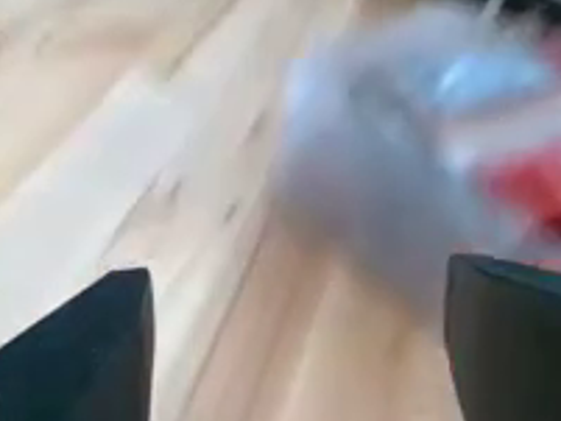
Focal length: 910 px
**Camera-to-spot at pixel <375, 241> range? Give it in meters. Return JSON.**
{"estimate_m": 0.416}

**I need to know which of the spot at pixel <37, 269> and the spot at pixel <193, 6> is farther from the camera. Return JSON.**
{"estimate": "spot at pixel <193, 6>"}

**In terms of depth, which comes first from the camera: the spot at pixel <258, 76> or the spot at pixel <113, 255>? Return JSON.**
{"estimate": "spot at pixel <113, 255>"}

